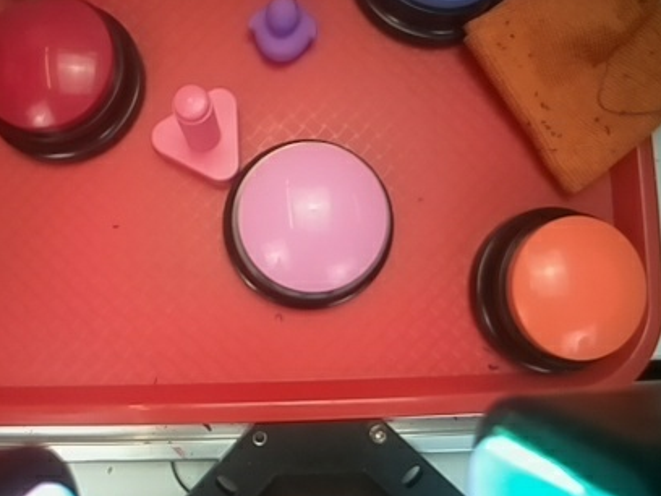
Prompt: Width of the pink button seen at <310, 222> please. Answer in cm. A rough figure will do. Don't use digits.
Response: Eight centimetres

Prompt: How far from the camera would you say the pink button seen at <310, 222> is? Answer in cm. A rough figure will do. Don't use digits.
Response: Twenty-five centimetres

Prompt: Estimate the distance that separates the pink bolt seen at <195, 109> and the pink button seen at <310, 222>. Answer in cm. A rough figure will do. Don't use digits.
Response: Seven centimetres

